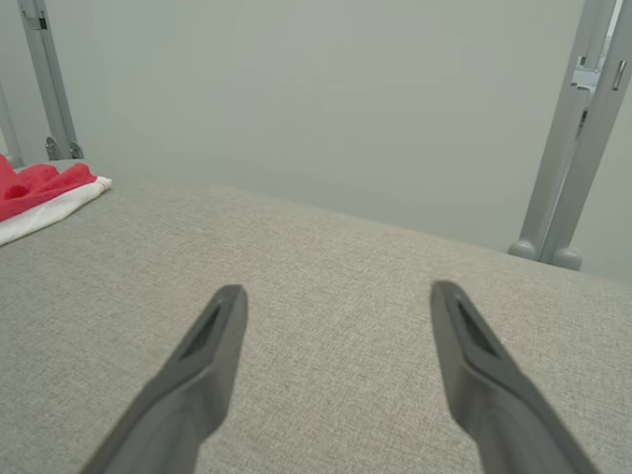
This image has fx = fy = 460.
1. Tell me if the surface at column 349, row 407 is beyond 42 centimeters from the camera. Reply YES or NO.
NO.
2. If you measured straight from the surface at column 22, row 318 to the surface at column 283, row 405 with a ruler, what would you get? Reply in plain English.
Best guess: 19 centimeters.
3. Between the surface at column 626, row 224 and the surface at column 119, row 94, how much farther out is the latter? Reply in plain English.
32 centimeters farther.
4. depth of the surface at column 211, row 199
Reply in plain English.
About 49 centimeters from the camera.
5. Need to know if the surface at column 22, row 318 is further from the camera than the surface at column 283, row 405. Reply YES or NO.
YES.
